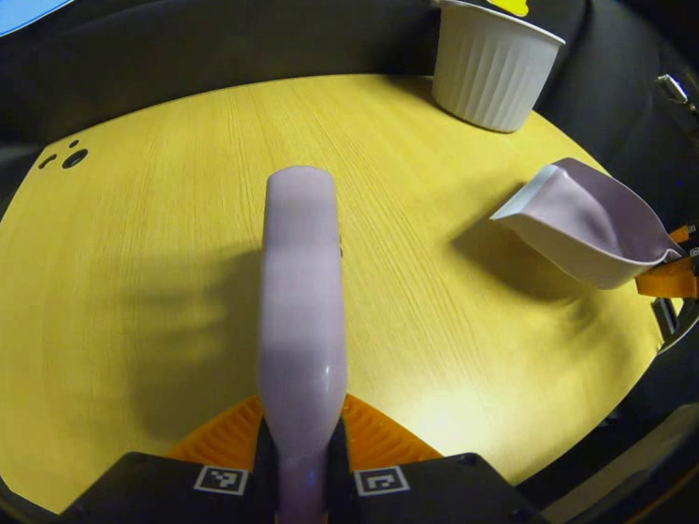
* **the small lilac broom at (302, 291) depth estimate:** 12 cm
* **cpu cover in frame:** no
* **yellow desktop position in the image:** (121, 310)
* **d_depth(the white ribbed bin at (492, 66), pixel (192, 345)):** 11 cm
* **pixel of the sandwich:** no sandwich visible
